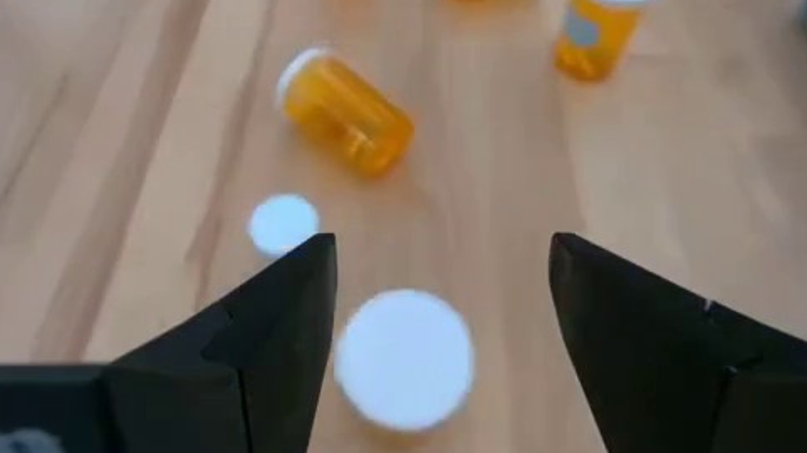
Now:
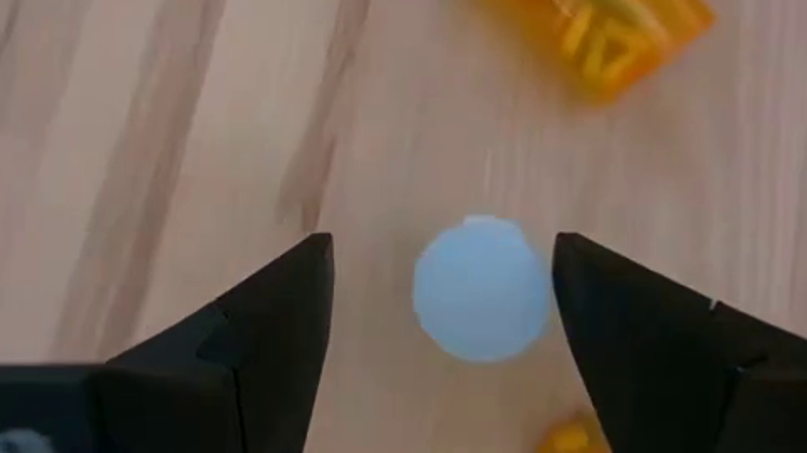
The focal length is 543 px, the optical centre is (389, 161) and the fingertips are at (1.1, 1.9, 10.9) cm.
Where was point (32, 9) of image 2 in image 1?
[26, 174]
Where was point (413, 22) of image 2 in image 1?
[266, 154]
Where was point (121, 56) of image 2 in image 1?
[85, 193]
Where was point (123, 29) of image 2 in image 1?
[87, 178]
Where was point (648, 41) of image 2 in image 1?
[390, 144]
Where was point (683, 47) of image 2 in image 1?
[406, 144]
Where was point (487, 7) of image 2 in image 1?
[307, 140]
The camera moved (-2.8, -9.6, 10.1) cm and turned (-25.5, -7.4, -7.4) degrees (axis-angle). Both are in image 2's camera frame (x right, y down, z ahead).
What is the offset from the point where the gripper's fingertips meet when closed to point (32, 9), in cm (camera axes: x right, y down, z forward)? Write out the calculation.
Match in image 1: (26, 174)
Lens distortion: small
Without the rotation = (26, 174) rotated by (25.5, 7.4, 7.4) degrees = (105, -119)
Disparity in y = -119 - 9 = -128 px
Pixels from centre = -119 - 161 = -280 px
Depth = (focal length × move down - pixels from centre × move ahead) / disparity = (543 × (-9.6) - (-280) × 10.1) / (-128) = (-5212.8 - (-2828)) / (-128) = -2384.8 / (-128) = 18.6 cm
Right of the camera ≈ -12.4 cm
Down from the camera ≈ -5.3 cm
From the fingertips = (right, down, depth) - fingertips = (-12.4, -5.3, 18.6) - (1.1, 1.9, 10.9) = (-13.5, -7.2, 7.7) cm
Would closing now pinch that exact spot? no
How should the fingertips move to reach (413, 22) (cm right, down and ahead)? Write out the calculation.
Match in image 1: (266, 154)
Lens distortion: small
Without the rotation = (266, 154) rotated by (25.5, 7.4, 7.4) degrees = (348, -117)
Disparity in y = -117 - 22 = -139 px
Pixels from centre = -117 - 161 = -278 px
Depth = (focal length × move down - pixels from centre × move ahead) / disparity = (543 × (-9.6) - (-278) × 10.1) / (-139) = (-5212.8 - (-2807.8)) / (-139) = -2405 / (-139) = 17.3 cm
Right of the camera = (x - centre x) × depth / focal length = (413 - 389) × 17.3 / 543 = 0.8 cm
Down from the camera = (y - centre y) × depth / focal length = (22 - 161) × 17.3 / 543 = -4.4 cm
From the fingertips = (right, down, depth) - fingertips = (0.8, -4.4, 17.3) - (1.1, 1.9, 10.9) = (-0.3, -6.3, 6.4) cm
Would closing now pinch that exact spot? no
